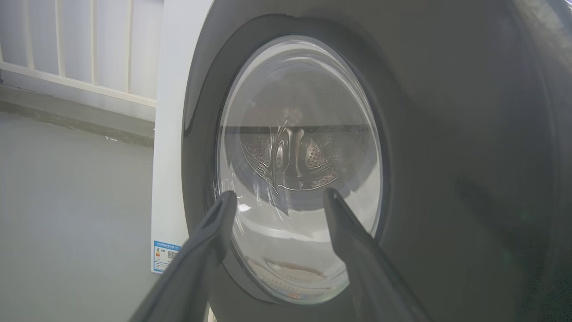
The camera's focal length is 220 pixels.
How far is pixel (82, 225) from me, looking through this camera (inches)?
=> around 26.0 inches
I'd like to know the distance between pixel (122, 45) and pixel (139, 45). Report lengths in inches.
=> around 3.6 inches
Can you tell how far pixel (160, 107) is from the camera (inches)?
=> around 15.8 inches
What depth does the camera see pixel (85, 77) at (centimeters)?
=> around 118.5 centimeters
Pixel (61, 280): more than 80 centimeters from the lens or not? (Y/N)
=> N
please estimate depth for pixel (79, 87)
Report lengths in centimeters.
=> around 120.0 centimeters
